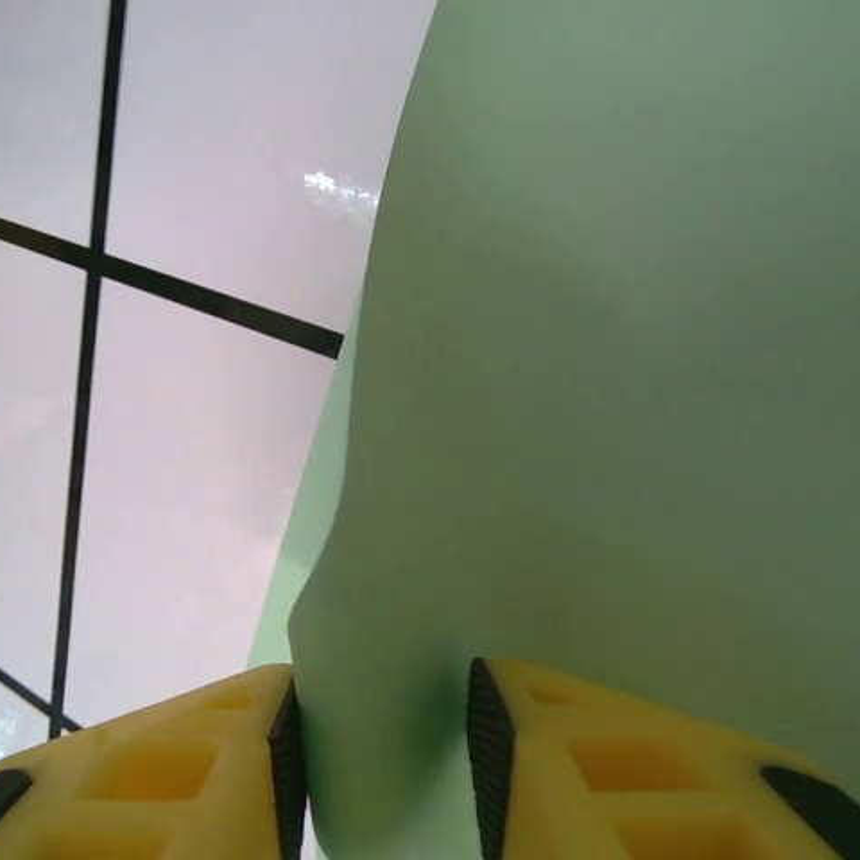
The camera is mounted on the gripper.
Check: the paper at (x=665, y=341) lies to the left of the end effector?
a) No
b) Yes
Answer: a
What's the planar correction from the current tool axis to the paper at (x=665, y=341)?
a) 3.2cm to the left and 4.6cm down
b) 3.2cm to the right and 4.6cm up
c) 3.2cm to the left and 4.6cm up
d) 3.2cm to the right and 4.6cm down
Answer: b
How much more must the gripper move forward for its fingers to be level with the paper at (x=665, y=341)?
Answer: 1.1cm
